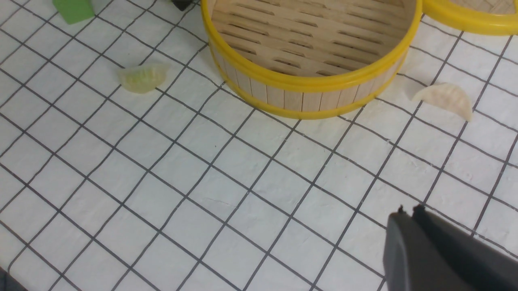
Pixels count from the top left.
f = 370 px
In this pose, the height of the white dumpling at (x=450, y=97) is twenty-four millimetres.
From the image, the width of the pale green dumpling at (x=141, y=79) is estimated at twenty-nine millimetres.
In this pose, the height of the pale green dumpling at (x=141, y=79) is twenty millimetres.
